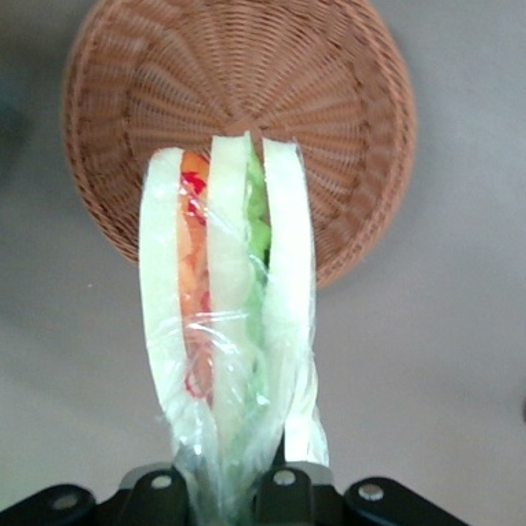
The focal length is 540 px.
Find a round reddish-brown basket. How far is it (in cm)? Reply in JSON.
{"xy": [227, 36], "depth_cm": 45.3}
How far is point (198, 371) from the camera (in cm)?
11.9
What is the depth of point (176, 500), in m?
0.109
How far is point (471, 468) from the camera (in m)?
0.585
